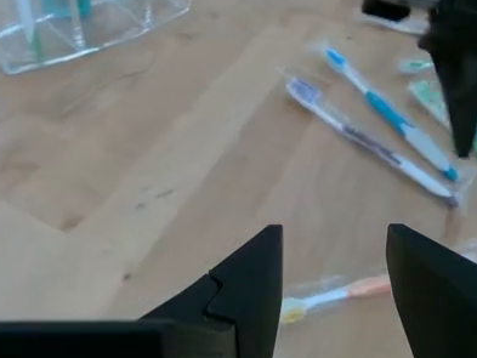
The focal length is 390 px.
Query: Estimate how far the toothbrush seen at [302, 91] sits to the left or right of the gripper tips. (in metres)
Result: left: 0.006 m
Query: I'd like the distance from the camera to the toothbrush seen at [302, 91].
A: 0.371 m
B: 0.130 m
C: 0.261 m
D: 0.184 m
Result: A
